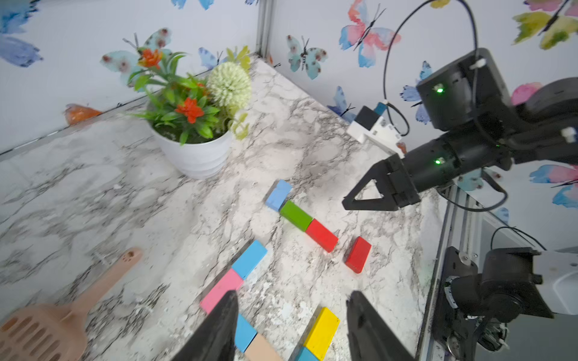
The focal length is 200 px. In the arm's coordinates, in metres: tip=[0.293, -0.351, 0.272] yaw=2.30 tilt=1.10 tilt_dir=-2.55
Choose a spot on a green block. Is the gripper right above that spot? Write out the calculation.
Green block: pixel (292, 212)
Going straight down, the gripper lands at: (247, 323)
Gap right in the image ~ 0.065 m
Gap up in the image ~ 0.169 m
Image right, in the arm's axes = (cos(yaw), sin(yaw)) = (cos(2.30), sin(2.30)) = (-0.666, 0.746)
Image up, in the arm's axes = (-sin(yaw), cos(yaw)) = (-0.746, -0.666)
Move = gap right * image right + gap up * image up = 0.065 * (-0.666, 0.746) + 0.169 * (-0.746, -0.666) = (-0.169, -0.064) m
Goal = tip + move = (0.293, -0.351) + (-0.169, -0.064) = (0.124, -0.415) m
Length of the move = sqrt((-0.169)**2 + (-0.064)**2) = 0.181 m
Lined up (within 0.02 m)? 0.181 >= 0.02, so no
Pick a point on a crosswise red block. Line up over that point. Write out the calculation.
Crosswise red block: pixel (318, 232)
Going straight down, the gripper lands at: (247, 323)
Gap right in the image ~ 0.116 m
Gap up in the image ~ 0.138 m
Image right, in the arm's axes = (cos(yaw), sin(yaw)) = (cos(2.30), sin(2.30)) = (-0.666, 0.746)
Image up, in the arm's axes = (-sin(yaw), cos(yaw)) = (-0.746, -0.666)
Move = gap right * image right + gap up * image up = 0.116 * (-0.666, 0.746) + 0.138 * (-0.746, -0.666) = (-0.180, -0.005) m
Goal = tip + move = (0.293, -0.351) + (-0.180, -0.005) = (0.113, -0.356) m
Length of the move = sqrt((-0.180)**2 + (-0.005)**2) = 0.180 m
Already lined up (within 0.02 m)? 0.180 >= 0.02, so no
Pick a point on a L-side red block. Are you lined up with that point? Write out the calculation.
L-side red block: pixel (362, 247)
Going straight down, the gripper lands at: (247, 323)
Gap right in the image ~ 0.209 m
Gap up in the image ~ 0.119 m
Image right, in the arm's axes = (cos(yaw), sin(yaw)) = (cos(2.30), sin(2.30)) = (-0.666, 0.746)
Image up, in the arm's axes = (-sin(yaw), cos(yaw)) = (-0.746, -0.666)
Move = gap right * image right + gap up * image up = 0.209 * (-0.666, 0.746) + 0.119 * (-0.746, -0.666) = (-0.228, 0.077) m
Goal = tip + move = (0.293, -0.351) + (-0.228, 0.077) = (0.065, -0.274) m
Length of the move = sqrt((-0.228)**2 + 0.077**2) = 0.241 m
Lined up (within 0.02 m)? 0.241 >= 0.02, so no
